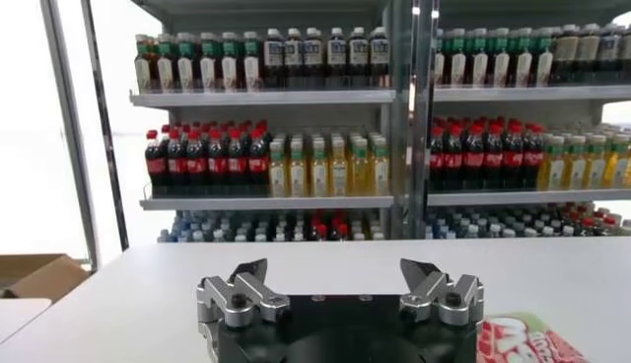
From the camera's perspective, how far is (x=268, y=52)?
107.0cm

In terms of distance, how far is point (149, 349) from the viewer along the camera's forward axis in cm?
35.7

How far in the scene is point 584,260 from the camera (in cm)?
53.2

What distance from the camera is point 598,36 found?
107.4cm

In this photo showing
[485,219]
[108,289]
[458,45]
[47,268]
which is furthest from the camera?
[47,268]

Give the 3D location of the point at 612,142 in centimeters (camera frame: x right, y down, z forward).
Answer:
(103.9, -15.4, 112.7)

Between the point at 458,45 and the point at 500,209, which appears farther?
the point at 500,209

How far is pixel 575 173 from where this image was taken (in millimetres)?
1139

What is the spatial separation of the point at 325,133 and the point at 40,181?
1703mm

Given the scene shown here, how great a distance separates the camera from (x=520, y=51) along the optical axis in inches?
42.97

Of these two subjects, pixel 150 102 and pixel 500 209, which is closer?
pixel 150 102

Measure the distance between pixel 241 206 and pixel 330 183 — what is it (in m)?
0.325

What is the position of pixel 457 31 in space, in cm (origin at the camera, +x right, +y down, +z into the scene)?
(48.2, -52.6, 109.3)

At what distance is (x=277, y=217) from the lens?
4.589 feet

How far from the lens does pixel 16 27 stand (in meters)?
1.636

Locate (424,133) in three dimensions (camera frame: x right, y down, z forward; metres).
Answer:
(0.333, -0.161, 0.992)

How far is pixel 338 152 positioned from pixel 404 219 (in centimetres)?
31.7

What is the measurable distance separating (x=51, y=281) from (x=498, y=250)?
6.726 feet

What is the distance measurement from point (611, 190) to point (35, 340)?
5.132 ft

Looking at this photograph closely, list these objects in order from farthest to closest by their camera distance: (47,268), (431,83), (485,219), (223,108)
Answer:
(47,268), (223,108), (485,219), (431,83)

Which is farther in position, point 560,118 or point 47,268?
point 47,268

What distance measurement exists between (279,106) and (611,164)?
1.257m

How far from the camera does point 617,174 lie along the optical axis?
1139 millimetres
